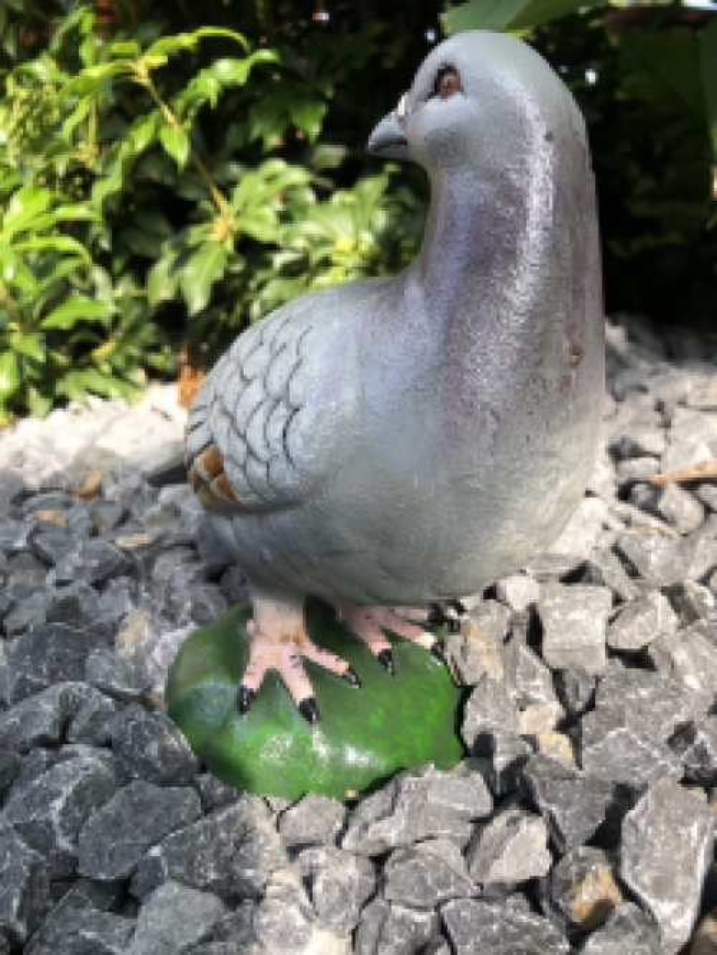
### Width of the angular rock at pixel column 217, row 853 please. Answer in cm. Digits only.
2.6

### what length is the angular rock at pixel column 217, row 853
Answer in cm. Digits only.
4.7

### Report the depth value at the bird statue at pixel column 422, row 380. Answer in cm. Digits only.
38.0

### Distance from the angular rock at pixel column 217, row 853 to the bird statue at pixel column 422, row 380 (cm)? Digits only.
16.4

